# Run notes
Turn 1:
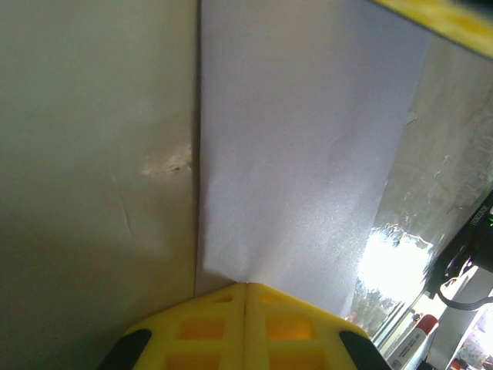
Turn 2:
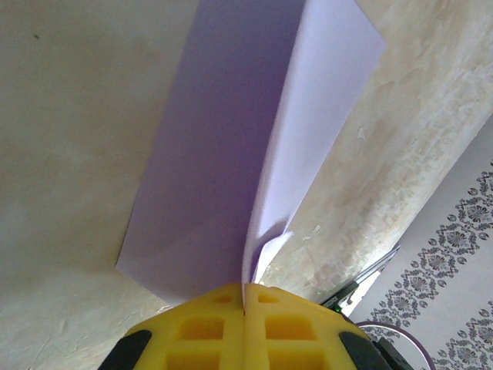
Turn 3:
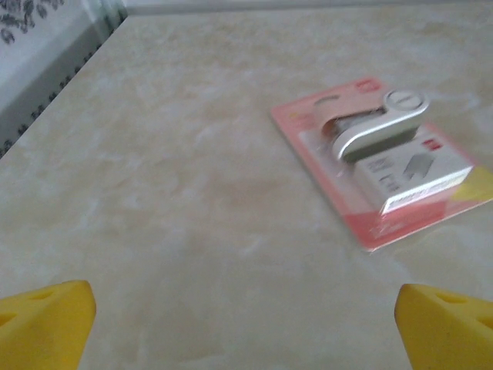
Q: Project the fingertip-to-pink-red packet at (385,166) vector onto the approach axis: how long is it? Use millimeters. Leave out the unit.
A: 99
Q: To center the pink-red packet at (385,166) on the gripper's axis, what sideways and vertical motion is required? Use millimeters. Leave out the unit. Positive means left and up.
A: [-84, 5]
